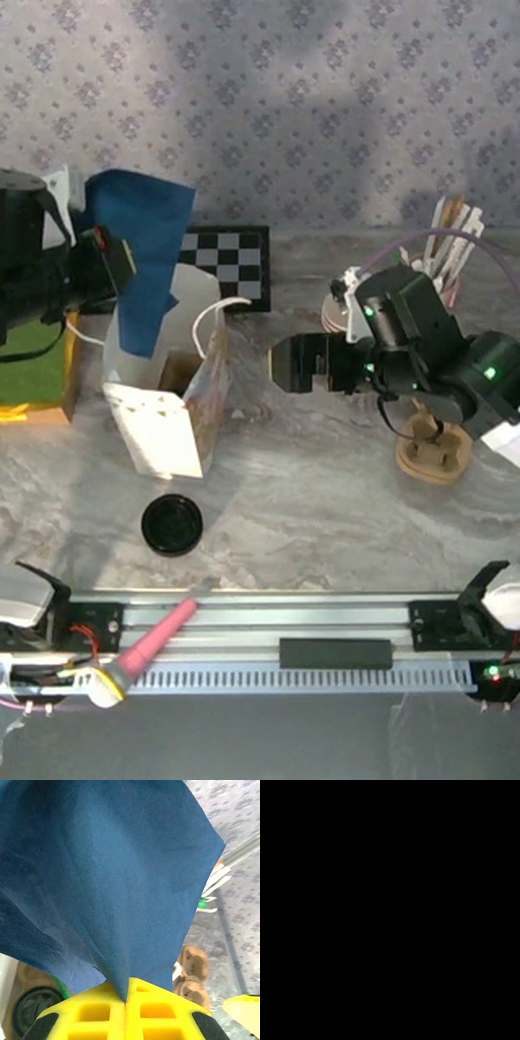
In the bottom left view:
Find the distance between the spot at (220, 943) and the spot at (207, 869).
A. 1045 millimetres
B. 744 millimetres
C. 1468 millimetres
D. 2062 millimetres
B
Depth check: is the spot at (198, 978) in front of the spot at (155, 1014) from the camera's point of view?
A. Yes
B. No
B
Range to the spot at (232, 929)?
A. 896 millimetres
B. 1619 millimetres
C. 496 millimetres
A
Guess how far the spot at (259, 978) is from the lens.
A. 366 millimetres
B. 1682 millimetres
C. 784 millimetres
C
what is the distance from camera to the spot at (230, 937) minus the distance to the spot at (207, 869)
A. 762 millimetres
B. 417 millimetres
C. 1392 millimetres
A
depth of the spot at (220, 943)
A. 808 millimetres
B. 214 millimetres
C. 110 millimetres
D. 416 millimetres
A
